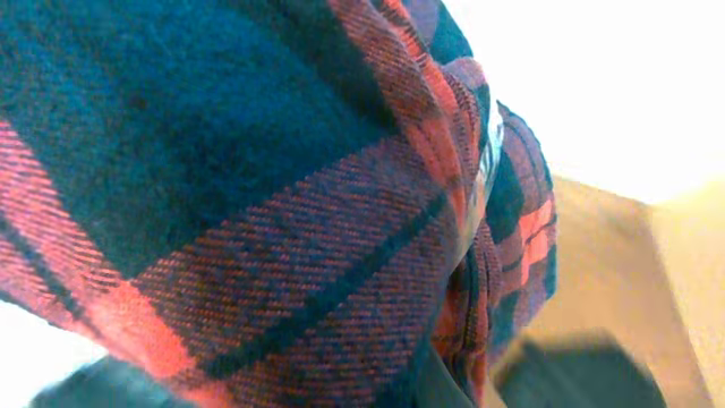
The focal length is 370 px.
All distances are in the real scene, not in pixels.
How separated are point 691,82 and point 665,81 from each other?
31 mm

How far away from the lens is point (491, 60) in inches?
18.12

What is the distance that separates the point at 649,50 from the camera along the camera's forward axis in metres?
0.430

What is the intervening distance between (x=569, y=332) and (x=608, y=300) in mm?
102

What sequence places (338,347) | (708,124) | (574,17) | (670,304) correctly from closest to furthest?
(338,347)
(574,17)
(708,124)
(670,304)

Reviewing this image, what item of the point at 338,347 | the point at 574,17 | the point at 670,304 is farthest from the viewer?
the point at 670,304

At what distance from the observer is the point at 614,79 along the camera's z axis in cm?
46.6

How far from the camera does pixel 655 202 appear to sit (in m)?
0.663

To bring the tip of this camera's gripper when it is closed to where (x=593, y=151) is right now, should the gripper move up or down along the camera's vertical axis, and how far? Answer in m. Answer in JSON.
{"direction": "up", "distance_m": 0.116}

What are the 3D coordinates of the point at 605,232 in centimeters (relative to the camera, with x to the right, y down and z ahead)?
(40.5, 5.0, 59.9)

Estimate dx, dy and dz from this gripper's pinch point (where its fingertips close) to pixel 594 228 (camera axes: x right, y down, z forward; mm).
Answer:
(385, 7, 503)

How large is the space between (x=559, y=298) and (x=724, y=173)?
1.088ft

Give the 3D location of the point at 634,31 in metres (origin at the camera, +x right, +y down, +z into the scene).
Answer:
(0.313, -0.195, 0.413)

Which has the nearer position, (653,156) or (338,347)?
(338,347)

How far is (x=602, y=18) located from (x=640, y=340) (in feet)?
1.445

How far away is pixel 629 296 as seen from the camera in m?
0.552

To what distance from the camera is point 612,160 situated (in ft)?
1.930

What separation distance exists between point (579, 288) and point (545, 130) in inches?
9.33

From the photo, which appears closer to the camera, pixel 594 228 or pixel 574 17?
pixel 574 17

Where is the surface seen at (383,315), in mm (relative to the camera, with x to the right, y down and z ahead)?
(4, 19, 61)

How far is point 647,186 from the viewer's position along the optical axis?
2.077 ft

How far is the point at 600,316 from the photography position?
1.700 feet

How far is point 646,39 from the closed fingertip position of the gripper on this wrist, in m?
0.514

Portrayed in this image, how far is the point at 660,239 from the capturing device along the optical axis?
25.37 inches

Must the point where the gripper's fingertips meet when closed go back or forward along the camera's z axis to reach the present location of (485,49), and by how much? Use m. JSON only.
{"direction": "forward", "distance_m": 0.353}

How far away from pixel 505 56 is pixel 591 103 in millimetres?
154

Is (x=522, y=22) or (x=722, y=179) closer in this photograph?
(x=522, y=22)
